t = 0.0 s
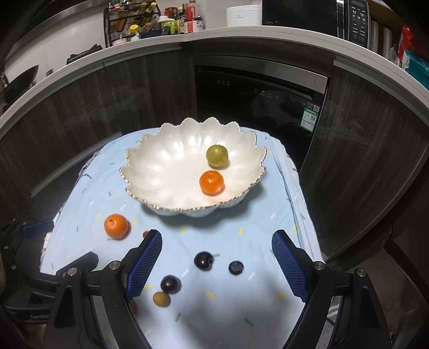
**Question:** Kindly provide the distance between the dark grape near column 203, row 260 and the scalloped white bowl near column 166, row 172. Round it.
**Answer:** The direct distance between the dark grape near column 203, row 260 and the scalloped white bowl near column 166, row 172 works out to 22 cm.

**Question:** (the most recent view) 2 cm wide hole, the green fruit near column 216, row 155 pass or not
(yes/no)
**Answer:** no

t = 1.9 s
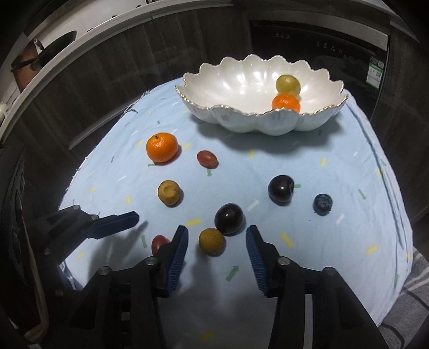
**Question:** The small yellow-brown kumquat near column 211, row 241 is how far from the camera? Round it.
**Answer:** The camera's distance to the small yellow-brown kumquat near column 211, row 241 comes out to 13 cm.

